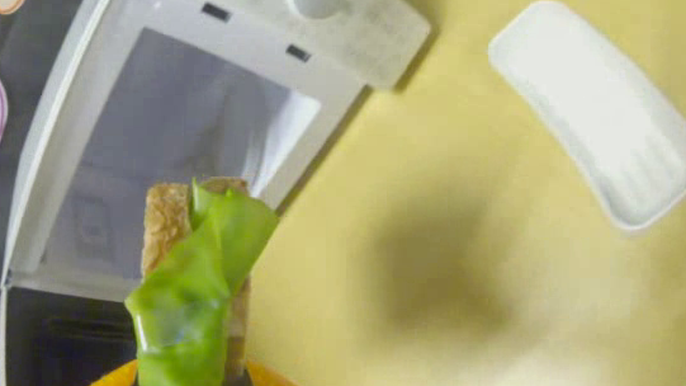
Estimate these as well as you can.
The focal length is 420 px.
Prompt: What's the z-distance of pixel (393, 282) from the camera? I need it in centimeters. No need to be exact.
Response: 32

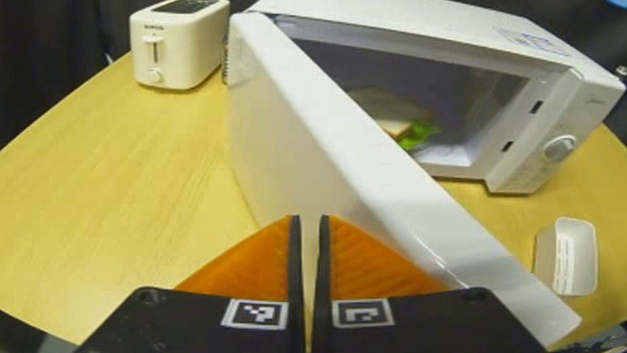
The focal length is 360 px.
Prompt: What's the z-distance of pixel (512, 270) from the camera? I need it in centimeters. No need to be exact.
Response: 11

